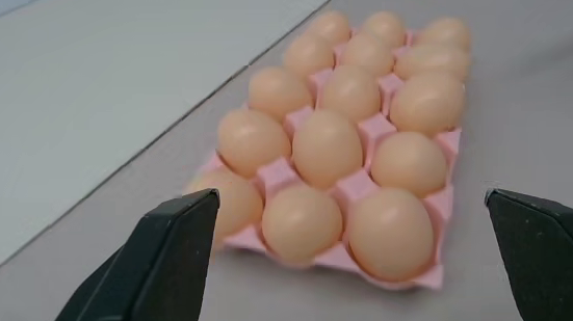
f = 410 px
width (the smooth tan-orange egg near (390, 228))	3.8 cm.
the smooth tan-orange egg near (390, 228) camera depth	17.6 cm.
